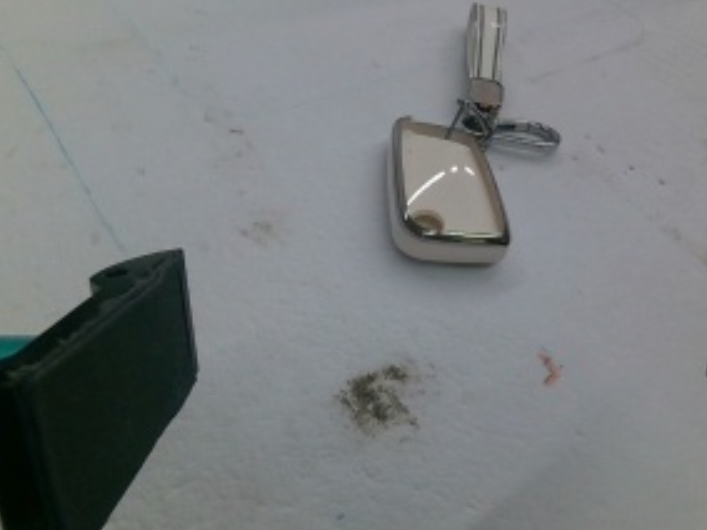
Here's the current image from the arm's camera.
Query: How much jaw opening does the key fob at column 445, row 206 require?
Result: 1.6 inches
